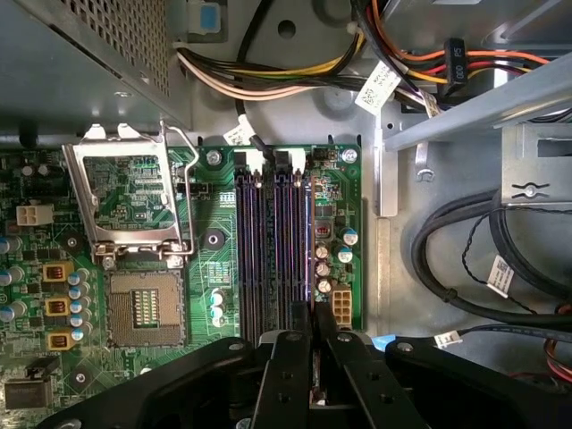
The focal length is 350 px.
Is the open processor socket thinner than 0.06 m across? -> yes
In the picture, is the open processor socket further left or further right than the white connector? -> left
